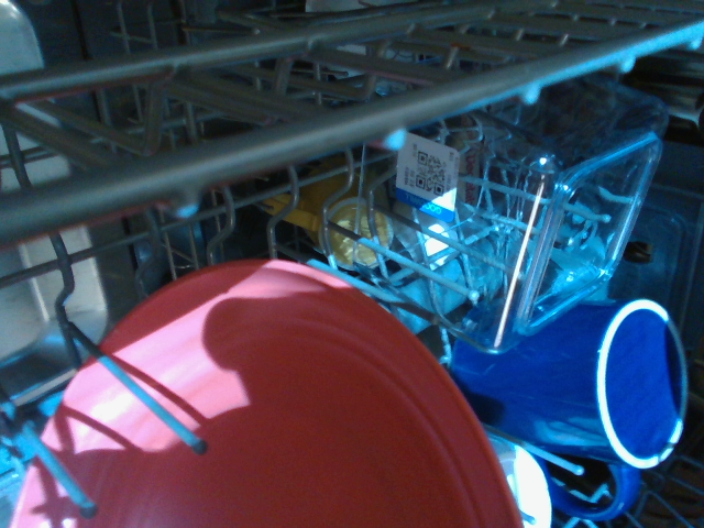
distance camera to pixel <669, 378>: 0.343 metres
